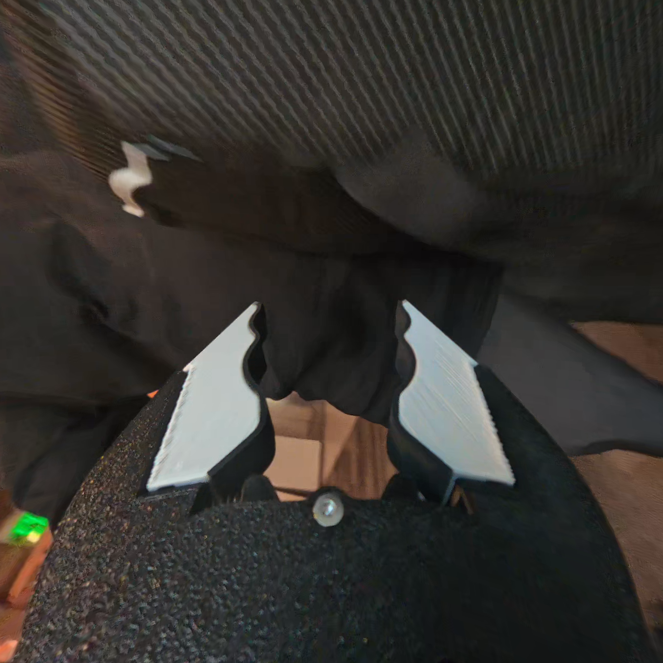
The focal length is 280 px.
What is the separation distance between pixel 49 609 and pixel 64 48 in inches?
5.90

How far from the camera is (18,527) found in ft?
7.886

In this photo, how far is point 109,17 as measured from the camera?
8.7cm

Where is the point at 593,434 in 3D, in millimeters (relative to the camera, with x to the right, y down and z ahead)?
(294, 116, 312)

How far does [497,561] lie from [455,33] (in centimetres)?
15.3

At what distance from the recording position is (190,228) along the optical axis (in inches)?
6.72

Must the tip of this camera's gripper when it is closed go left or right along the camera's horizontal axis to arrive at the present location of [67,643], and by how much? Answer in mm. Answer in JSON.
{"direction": "left", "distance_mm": 36}

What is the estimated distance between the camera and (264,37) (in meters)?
0.093

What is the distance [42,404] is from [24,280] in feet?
0.507

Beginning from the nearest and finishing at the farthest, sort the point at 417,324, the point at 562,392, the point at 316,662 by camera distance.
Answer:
the point at 316,662 → the point at 417,324 → the point at 562,392

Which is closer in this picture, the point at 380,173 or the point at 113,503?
the point at 113,503

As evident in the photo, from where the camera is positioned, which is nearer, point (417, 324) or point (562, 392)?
point (417, 324)

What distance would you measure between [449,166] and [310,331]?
173 mm

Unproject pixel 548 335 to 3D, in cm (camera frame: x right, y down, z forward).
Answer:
(23.5, 0.4, 30.1)

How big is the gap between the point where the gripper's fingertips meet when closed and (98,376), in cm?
27.2

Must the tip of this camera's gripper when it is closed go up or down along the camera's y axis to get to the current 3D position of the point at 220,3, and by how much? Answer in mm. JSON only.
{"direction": "up", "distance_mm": 89}

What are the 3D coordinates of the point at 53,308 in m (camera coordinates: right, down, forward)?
(-0.237, -0.020, 0.237)

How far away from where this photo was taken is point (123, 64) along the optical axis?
3.66 inches

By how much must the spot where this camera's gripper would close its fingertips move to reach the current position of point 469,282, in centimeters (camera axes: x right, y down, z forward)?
(13.5, -3.3, 11.9)

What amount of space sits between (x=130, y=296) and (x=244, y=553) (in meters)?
0.264

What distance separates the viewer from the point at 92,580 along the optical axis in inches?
1.80

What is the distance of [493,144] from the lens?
0.123m

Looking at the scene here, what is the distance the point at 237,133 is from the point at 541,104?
0.125 metres

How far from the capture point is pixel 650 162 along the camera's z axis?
0.143 meters

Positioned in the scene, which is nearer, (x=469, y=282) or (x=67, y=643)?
(x=67, y=643)

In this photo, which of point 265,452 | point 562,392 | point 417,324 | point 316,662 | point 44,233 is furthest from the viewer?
point 562,392

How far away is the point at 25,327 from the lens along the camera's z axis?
0.780ft
